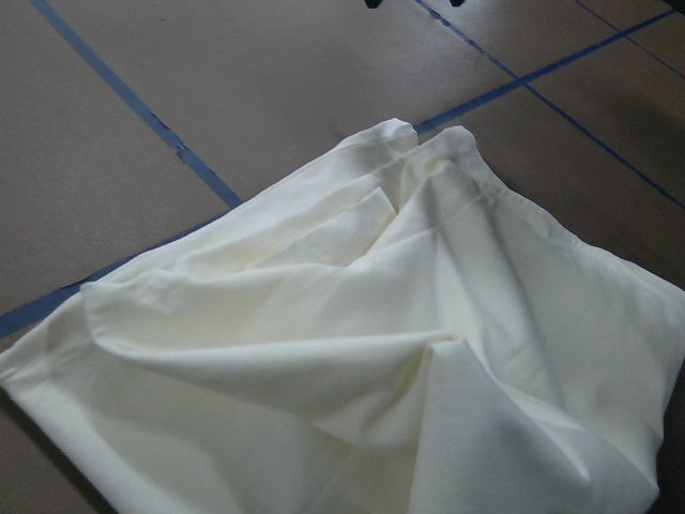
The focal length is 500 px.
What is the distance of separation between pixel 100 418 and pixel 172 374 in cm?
3.0

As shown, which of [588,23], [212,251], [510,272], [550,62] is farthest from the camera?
[588,23]

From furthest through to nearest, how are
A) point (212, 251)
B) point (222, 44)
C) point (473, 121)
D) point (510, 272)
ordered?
point (473, 121) > point (222, 44) > point (510, 272) > point (212, 251)

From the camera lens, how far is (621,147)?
53.3cm

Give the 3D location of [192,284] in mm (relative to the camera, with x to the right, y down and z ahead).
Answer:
(-68, 11, 225)

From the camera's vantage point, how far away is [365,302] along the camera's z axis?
9.99 inches

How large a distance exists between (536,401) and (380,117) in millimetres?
254

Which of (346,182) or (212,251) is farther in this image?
(346,182)

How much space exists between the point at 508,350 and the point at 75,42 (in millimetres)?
337

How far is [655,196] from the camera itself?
0.489m

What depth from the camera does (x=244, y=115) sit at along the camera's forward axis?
34.6cm

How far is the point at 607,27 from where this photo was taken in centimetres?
80.4

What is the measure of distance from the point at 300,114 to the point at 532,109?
27.3cm

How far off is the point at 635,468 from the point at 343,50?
1.272 ft

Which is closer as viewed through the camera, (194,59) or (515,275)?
(515,275)

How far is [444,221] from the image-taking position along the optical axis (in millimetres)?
305

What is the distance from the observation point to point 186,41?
378mm

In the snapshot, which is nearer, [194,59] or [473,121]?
[194,59]

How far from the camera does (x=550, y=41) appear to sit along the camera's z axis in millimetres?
663

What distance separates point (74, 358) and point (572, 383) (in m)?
0.249

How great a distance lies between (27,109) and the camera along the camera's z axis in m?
0.281

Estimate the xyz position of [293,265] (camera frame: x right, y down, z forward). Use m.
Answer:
(-0.025, 0.003, 0.253)

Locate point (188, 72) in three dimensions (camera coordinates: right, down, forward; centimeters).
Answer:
(-11.0, -13.4, 35.5)
